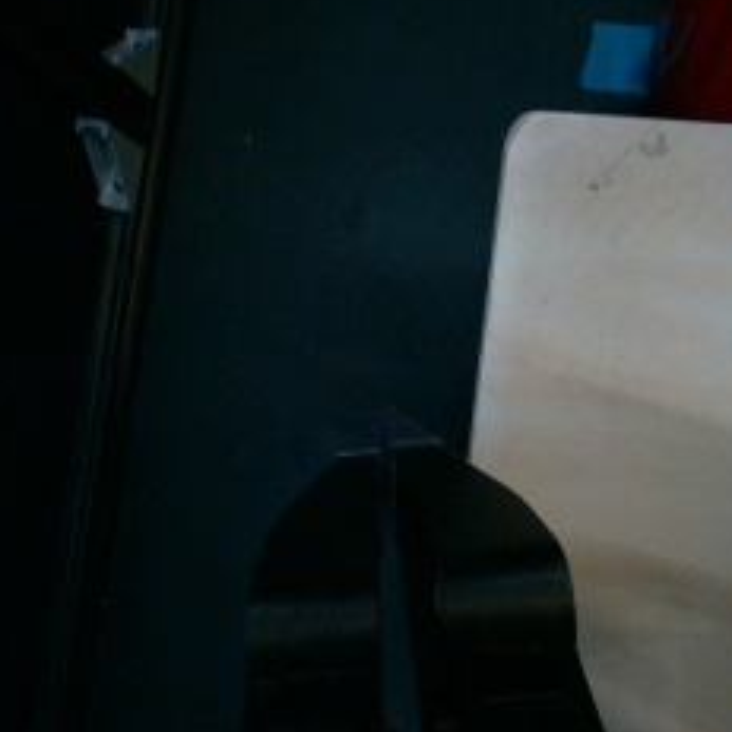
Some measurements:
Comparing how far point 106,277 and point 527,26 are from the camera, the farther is point 106,277.
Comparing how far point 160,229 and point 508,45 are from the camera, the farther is point 160,229.
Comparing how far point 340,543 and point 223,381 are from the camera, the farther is point 223,381.
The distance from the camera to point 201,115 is 33.9 cm.
